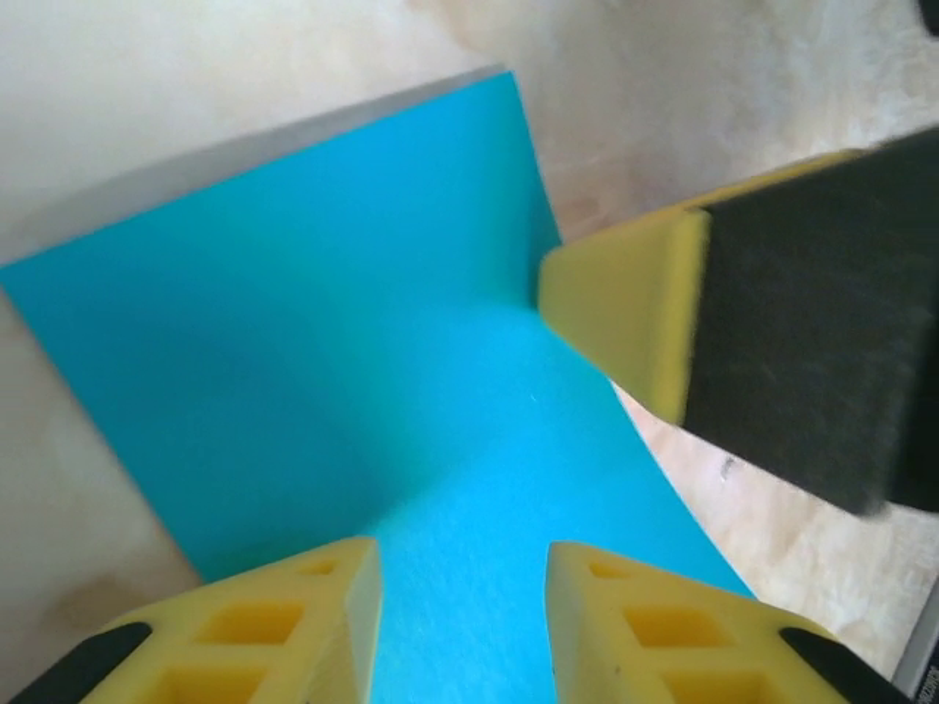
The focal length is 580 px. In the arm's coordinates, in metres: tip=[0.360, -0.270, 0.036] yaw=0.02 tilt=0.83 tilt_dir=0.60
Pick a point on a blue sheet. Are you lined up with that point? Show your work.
Blue sheet: pixel (308, 348)
Spot straight below the gripper: (407, 541)
Gap right in the image ~ -0.019 m
Gap up in the image ~ 0.036 m
Image right, in the arm's axes = (cos(yaw), sin(yaw)) = (cos(0.02), sin(0.02)) = (1.000, 0.020)
Image up, in the arm's axes = (-sin(yaw), cos(yaw)) = (-0.020, 1.000)
Move = gap right * image right + gap up * image up = -0.019 * (1.000, 0.020) + 0.036 * (-0.020, 1.000) = (-0.020, 0.036) m
Target = tip + move = (0.360, -0.270) + (-0.020, 0.036) = (0.340, -0.234) m
Distance to move = sqrt((-0.020)**2 + 0.036**2) = 0.041 m
Lined up (within 0.02 m)? 0.041 >= 0.02, so no
